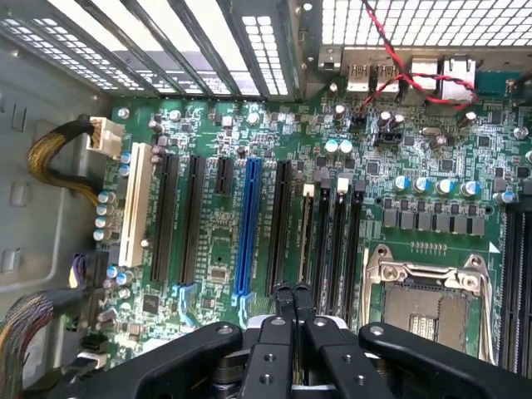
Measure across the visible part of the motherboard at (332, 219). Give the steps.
Physical size ~ 27.2 cm
Edges: (95, 222), (507, 218)
Size in pixels = sqrt((507 - 95)**2 + (222 - 218)**2) = 412 px
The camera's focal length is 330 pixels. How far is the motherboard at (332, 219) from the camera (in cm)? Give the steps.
Depth = focal length * physical size / size in pixels = 330 * 27.2 / 412 = 21.8 cm
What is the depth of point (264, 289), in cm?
21.9
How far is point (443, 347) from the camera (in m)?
0.091
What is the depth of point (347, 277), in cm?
20.8
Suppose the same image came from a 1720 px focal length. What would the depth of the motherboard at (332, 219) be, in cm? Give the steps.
Depth = focal length * physical size / size in pixels = 1720 * 27.2 / 412 = 113.6 cm
